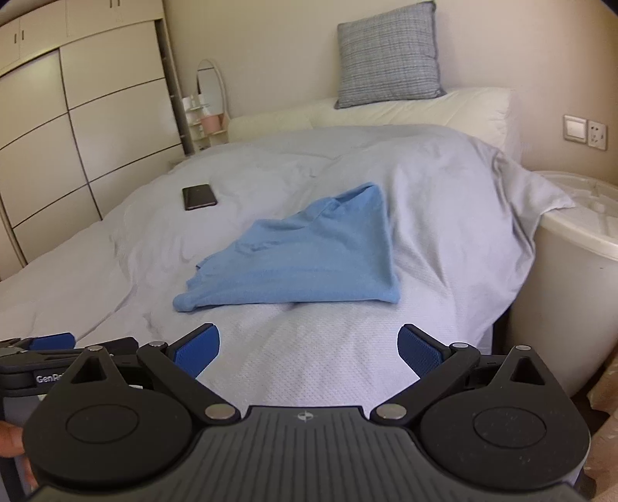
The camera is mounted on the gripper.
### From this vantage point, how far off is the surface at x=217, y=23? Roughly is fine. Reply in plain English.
Maybe 126 cm.

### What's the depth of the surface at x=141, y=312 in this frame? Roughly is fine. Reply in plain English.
The camera is 42 cm from the surface at x=141, y=312.

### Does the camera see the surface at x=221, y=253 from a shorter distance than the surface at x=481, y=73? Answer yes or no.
Yes.

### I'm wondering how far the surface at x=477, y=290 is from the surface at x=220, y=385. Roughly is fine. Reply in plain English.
The distance is about 37 cm.

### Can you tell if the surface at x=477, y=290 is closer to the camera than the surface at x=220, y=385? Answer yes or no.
No.

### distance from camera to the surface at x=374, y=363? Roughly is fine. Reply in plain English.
26 cm.

